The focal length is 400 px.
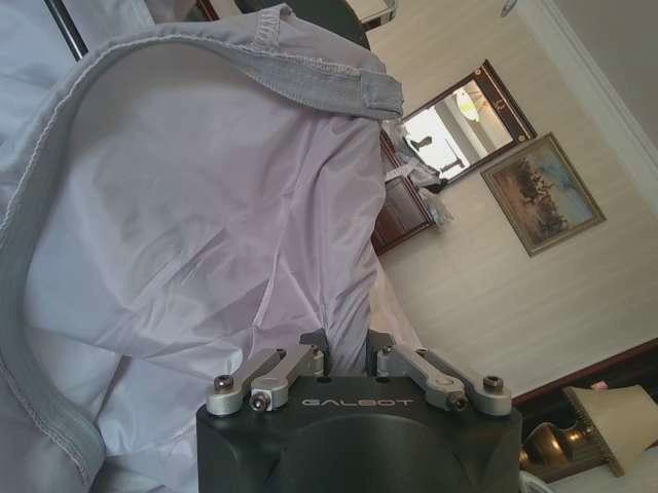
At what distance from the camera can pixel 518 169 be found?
329.9 centimetres

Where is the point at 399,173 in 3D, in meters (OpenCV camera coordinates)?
(0.577, -0.582, 3.060)

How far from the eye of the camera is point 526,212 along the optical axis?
329.5 cm

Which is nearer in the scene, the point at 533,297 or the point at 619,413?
the point at 619,413

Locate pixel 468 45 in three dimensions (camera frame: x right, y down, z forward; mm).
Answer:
(1231, -1736, 3392)

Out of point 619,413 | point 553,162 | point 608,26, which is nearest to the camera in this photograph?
point 619,413

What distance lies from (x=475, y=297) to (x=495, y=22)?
2.32 m

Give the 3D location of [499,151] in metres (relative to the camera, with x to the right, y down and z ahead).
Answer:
(1.455, -0.813, 3.315)

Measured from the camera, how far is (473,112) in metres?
3.35

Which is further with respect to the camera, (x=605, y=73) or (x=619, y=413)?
(x=605, y=73)

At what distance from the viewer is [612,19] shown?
8.758 feet

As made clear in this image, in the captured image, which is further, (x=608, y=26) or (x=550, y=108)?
(x=550, y=108)

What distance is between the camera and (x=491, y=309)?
3.41 meters

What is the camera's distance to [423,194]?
3.14 metres

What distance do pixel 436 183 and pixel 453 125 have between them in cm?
61.2

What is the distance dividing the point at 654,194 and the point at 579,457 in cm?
214.9

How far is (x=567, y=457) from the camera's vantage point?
204.6cm

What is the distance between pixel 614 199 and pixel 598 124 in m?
0.60

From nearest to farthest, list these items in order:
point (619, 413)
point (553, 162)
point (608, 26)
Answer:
1. point (619, 413)
2. point (608, 26)
3. point (553, 162)

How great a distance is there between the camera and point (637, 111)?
2950 millimetres

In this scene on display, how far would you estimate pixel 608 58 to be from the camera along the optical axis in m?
2.92

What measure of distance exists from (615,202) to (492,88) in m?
1.32

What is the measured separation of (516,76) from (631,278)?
1.86 metres
